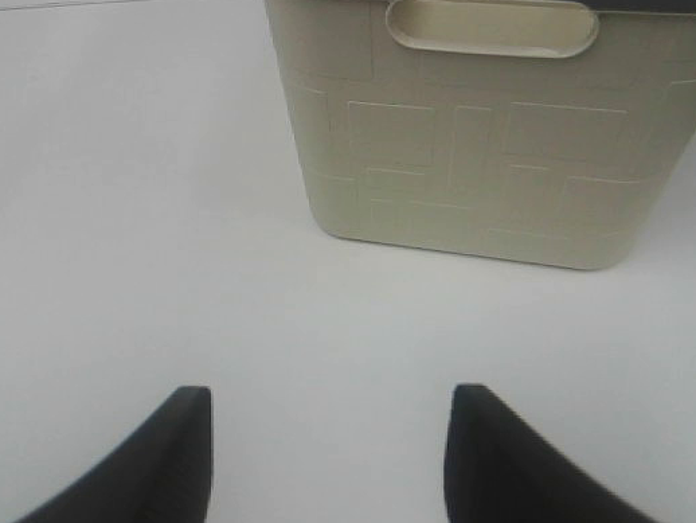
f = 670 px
Query: Figure out whether pixel (665,471) or pixel (192,257) is nearer the camera.
(A) pixel (192,257)
(B) pixel (665,471)
Result: (B)
Query: how far away is pixel (495,94) from the camera in this shot
(A) 107 inches
(B) 13 inches
(C) 27 inches
(D) 53 inches
Result: (B)
Query: How far is the beige bin at (496,121) from me, looking through this camera?
(A) 21 inches
(B) 14 inches
Result: (B)
